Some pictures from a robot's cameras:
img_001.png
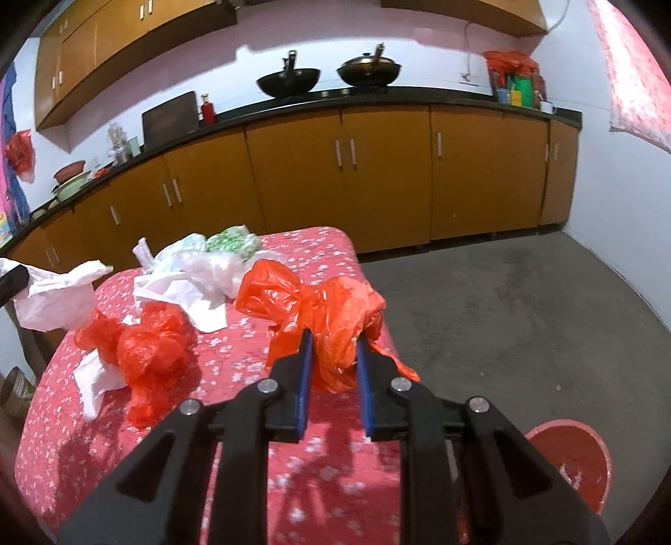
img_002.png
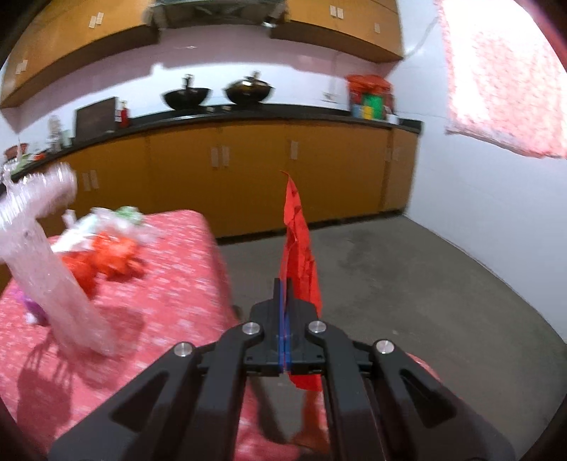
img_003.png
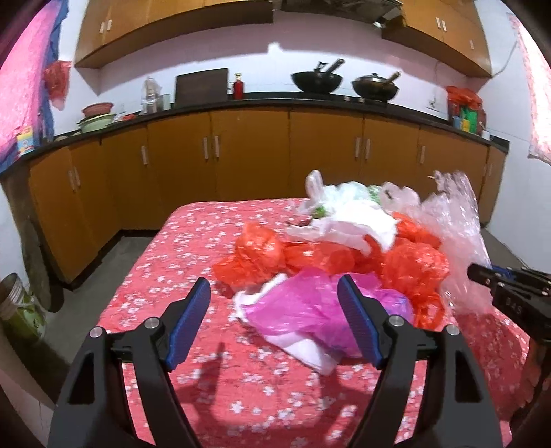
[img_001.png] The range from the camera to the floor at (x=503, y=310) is 84.3cm.
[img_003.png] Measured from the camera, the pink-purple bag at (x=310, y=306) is 14.9cm away.
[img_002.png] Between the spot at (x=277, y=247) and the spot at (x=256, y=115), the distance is 75.5cm.
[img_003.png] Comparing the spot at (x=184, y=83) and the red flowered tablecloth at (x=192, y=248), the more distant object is the spot at (x=184, y=83).
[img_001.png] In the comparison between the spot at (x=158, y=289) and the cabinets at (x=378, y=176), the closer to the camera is the spot at (x=158, y=289).
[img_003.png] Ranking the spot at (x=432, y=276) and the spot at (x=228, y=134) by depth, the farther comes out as the spot at (x=228, y=134).
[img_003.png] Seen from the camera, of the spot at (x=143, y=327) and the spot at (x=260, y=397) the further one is the spot at (x=260, y=397).
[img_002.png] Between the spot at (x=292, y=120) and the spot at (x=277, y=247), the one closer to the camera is the spot at (x=292, y=120).
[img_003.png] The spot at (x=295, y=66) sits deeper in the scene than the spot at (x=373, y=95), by 17.9cm.
